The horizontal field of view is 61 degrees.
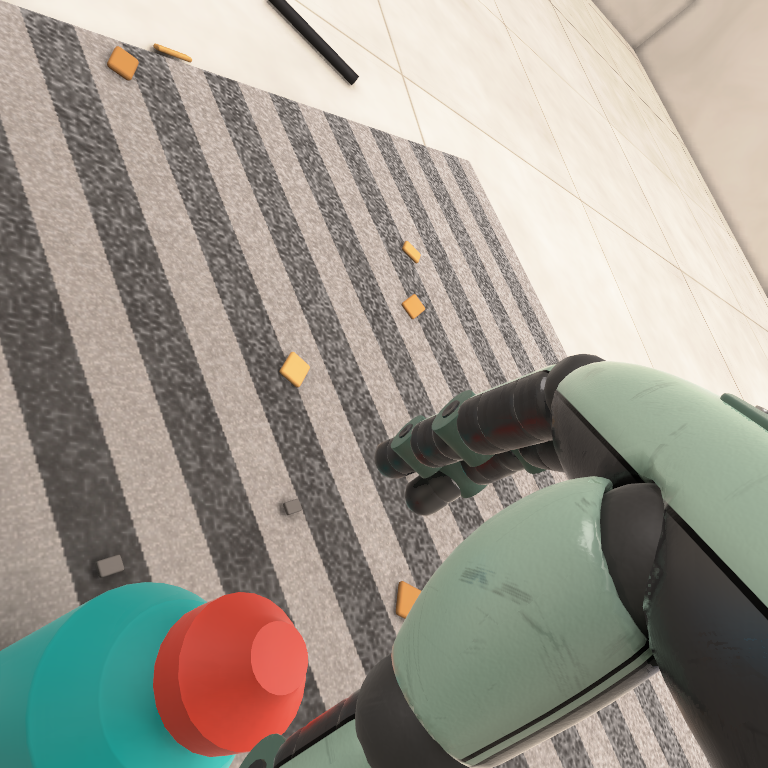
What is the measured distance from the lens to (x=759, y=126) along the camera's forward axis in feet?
8.383

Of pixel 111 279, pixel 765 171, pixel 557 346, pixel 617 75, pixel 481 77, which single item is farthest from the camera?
pixel 765 171

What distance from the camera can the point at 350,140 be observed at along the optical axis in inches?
26.70

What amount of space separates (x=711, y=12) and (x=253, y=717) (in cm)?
340.6

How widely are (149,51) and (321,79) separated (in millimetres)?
245

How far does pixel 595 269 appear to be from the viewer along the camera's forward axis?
3.629ft

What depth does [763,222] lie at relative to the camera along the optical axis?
2.493 m

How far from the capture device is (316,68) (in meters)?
0.718

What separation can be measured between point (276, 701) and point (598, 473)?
0.324 feet

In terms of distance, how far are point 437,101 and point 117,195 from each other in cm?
63.7

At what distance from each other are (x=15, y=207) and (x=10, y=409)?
12.6cm

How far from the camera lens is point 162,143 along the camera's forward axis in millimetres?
475

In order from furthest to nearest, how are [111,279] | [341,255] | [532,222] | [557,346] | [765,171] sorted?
1. [765,171]
2. [532,222]
3. [557,346]
4. [341,255]
5. [111,279]

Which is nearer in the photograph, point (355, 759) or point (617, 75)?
point (355, 759)

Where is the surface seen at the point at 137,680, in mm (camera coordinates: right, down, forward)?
(-61, 73, 161)

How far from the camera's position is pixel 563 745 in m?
0.491

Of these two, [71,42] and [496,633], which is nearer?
[496,633]

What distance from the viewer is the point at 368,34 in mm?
865

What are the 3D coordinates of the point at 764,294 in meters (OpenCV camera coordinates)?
(1.427, -0.336, 2.432)

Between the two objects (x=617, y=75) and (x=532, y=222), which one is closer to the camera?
(x=532, y=222)

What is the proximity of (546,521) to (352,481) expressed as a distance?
0.387 meters

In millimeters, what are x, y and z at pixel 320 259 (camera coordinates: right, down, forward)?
(-54, -105, 548)

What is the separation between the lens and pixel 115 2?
52.5 centimetres
